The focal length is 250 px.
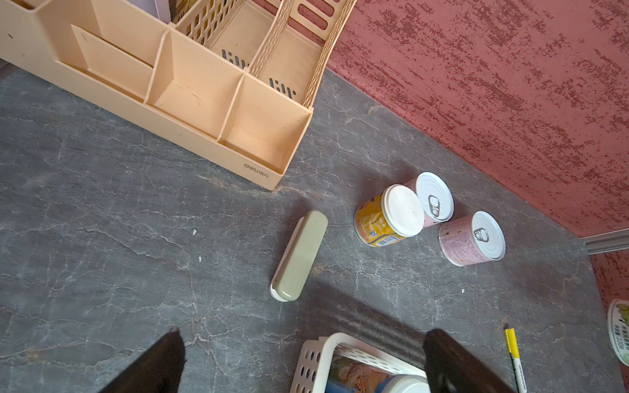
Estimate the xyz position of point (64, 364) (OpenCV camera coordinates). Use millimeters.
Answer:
(-208, 131, 196)

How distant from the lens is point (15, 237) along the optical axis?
0.21 m

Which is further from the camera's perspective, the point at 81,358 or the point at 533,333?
the point at 533,333

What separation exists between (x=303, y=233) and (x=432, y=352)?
20.8 cm

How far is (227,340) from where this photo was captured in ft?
0.83

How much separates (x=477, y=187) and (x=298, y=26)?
48.1cm

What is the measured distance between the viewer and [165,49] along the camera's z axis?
0.25m

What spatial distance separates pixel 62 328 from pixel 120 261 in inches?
2.46

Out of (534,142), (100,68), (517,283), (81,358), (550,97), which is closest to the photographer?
(81,358)

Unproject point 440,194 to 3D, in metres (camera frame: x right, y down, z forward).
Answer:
(0.193, -0.003, 0.396)

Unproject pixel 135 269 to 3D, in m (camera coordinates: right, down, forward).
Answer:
(-0.179, 0.068, 0.240)

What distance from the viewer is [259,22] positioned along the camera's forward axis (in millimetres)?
446

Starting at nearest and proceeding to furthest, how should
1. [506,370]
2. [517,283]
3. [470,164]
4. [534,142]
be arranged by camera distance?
[506,370], [517,283], [534,142], [470,164]

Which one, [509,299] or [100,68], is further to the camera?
[509,299]

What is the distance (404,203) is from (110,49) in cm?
36.5

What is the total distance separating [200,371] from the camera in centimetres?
23.4

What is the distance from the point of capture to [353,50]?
48.3 cm

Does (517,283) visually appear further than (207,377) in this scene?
Yes

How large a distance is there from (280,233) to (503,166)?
574 millimetres

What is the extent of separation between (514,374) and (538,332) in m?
0.12

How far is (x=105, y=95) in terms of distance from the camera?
0.839ft

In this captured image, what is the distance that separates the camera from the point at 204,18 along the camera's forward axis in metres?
0.32

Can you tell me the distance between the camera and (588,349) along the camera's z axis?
1.716 feet
